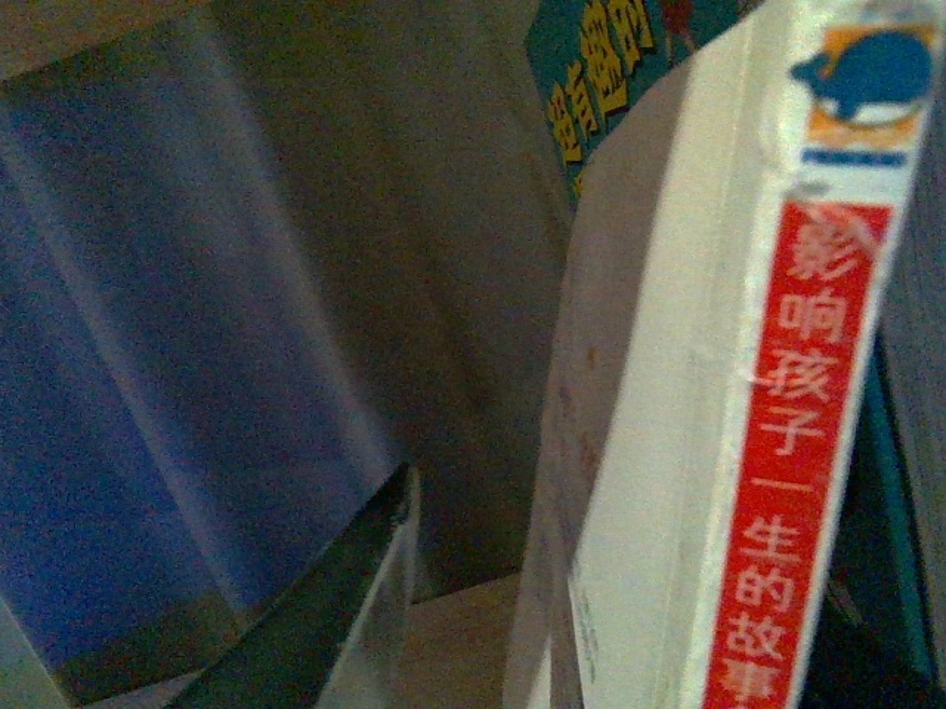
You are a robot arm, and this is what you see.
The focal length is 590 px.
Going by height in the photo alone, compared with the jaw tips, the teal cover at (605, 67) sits higher.
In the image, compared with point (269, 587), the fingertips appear higher.
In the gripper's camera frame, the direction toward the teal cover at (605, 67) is up.
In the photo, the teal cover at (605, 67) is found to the right of the gripper.
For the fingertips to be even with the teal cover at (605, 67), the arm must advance 103 millimetres.
